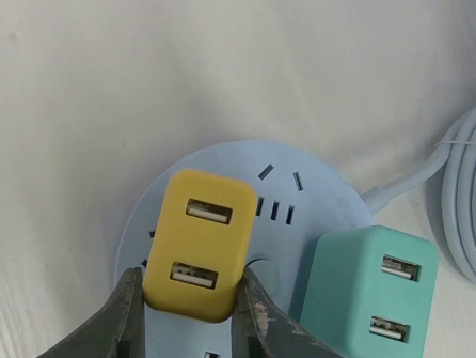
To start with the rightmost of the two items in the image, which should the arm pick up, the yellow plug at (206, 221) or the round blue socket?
The round blue socket.

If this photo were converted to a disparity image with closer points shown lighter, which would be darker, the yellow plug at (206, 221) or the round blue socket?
The round blue socket.

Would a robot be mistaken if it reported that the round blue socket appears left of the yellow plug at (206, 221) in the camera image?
Yes.

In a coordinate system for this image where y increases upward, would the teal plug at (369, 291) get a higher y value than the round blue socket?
No.

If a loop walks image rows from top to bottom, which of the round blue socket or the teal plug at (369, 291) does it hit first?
The round blue socket.

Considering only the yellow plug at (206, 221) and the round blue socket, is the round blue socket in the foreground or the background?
The background.

